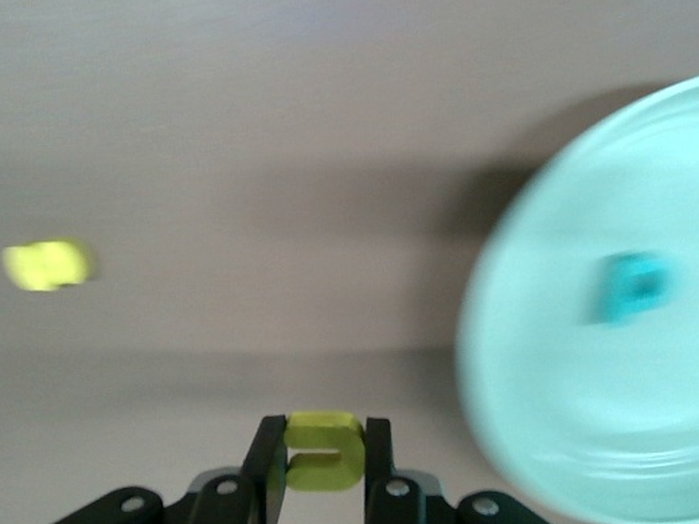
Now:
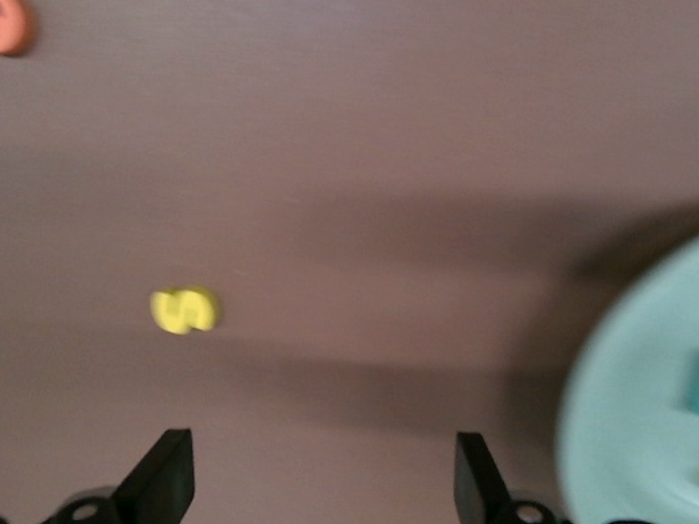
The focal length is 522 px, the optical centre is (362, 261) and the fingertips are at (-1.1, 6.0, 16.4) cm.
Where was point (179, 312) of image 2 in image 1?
[43, 266]
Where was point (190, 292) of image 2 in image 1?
[57, 243]
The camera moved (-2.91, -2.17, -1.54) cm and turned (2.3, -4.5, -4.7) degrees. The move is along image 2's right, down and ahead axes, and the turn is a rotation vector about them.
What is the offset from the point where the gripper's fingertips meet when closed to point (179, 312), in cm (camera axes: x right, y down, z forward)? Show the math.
Same point in image 1: (43, 266)
Lens distortion: small
Without the rotation = (43, 266) rotated by (-2.3, 4.5, 4.7) degrees = (97, 263)
Disparity in x = 97 - 179 = -82 px
Pixels from centre = 97 - 362 = -265 px
Depth = (focal length * move right - pixels from centre * move ahead) / disparity = (522 * (-2.91) - (-265) * (-1.54)) / (-82) = (-1519.02 - 408.1) / (-82) = -1927.12 / (-82) = 23.5 cm
Right of the camera = (x - centre x) * depth / focal length = (179 - 362) * 23.5 / 522 = -8.2 cm
Down from the camera = (y - centre y) * depth / focal length = (312 - 261) * 23.5 / 522 = 2.3 cm
From the fingertips = (right, down, depth) - fingertips = (-8.2, 2.3, 23.5) - (-1.1, 6.0, 16.4) = (-7.1, -3.7, 7.1) cm
Between the fingers? no
